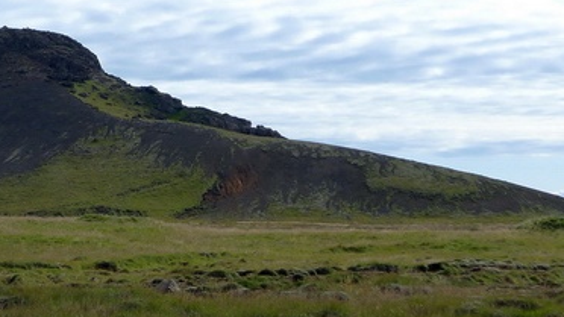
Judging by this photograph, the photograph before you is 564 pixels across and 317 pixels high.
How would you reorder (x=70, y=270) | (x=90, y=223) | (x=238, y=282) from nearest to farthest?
1. (x=238, y=282)
2. (x=70, y=270)
3. (x=90, y=223)

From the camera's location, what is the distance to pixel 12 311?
771 inches

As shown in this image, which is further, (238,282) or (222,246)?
(222,246)

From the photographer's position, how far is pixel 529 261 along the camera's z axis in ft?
151

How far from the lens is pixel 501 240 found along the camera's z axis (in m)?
60.8

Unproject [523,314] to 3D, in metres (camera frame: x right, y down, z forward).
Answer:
(5.51, 3.61, 21.84)

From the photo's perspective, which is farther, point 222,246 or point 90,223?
point 90,223

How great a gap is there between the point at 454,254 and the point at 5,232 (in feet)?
93.9

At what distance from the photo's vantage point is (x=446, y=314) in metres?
21.3

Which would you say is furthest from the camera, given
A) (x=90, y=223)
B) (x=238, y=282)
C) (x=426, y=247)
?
(x=90, y=223)

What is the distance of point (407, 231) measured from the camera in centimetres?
7495

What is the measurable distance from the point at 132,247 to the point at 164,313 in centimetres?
3493

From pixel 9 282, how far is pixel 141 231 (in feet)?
117

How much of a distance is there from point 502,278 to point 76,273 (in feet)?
58.2

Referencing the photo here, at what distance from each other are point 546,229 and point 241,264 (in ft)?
115

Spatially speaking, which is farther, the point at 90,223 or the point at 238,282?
the point at 90,223

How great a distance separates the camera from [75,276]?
124 feet

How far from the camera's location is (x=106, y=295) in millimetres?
24012

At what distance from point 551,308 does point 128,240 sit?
41348mm

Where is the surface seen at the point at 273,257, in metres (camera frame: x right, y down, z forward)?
(-0.46, 5.37, 50.34)

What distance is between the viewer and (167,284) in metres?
31.5

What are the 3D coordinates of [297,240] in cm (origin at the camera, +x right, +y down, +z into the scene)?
(107, 567, 6407)

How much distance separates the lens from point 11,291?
26.0 metres
